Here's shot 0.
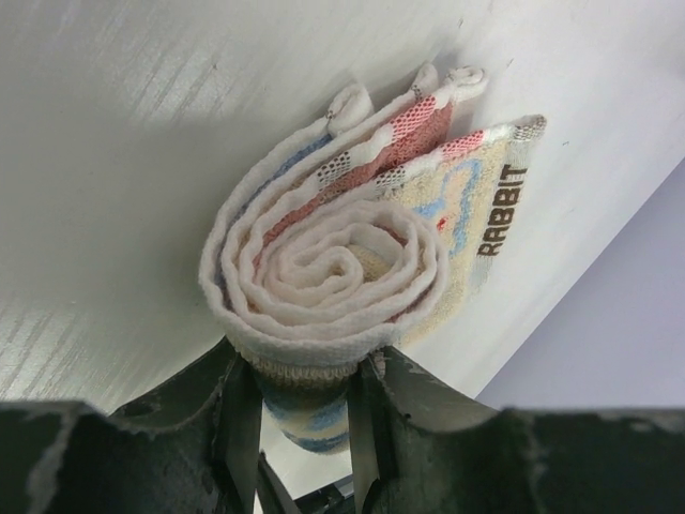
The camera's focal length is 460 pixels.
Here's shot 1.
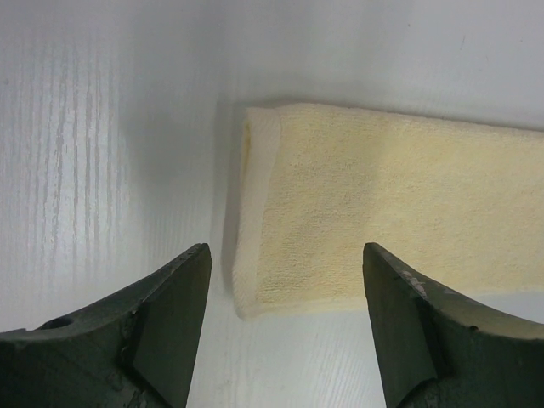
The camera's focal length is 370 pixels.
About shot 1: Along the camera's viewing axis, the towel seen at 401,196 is 8.9 inches out.
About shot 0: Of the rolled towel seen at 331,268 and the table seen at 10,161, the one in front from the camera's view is the table.
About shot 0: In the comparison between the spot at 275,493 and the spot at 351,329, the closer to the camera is the spot at 351,329.
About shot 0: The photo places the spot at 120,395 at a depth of 5.1 inches.
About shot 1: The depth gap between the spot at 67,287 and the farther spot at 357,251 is 1.7 inches.
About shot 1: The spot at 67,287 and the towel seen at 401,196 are 7.6 inches apart.
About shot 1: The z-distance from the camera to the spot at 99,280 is 7.4 inches.
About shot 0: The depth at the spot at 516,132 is 6.0 inches.
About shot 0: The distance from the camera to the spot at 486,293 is 14.2 inches.
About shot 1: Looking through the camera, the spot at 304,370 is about 9.7 inches away.
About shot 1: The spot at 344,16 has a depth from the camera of 7.2 inches.
